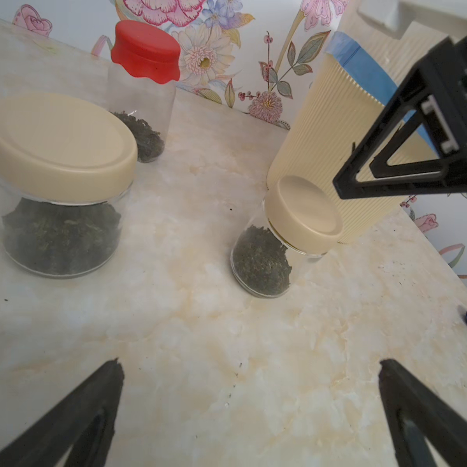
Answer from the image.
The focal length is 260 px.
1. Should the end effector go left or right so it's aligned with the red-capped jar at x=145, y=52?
Left.
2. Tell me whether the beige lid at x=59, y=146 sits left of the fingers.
Yes.
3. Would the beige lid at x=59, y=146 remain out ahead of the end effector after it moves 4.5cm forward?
Yes.
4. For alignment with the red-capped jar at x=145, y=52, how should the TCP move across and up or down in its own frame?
10.6cm to the left and 11.6cm up.
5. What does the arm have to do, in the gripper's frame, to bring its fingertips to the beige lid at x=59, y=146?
11.4cm to the left, 5.8cm up and 9.7cm forward.
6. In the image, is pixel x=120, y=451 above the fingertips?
No.
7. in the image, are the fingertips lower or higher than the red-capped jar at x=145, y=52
Lower.
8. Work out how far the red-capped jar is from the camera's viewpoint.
26.1cm.
